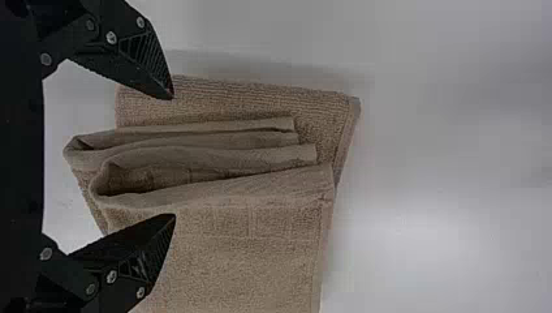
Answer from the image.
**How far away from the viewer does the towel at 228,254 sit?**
239 mm

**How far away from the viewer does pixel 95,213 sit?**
223 mm

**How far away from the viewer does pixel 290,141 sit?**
208 mm

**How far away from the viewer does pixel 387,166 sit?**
241 mm

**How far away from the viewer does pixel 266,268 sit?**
245 mm

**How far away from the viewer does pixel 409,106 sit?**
220 mm

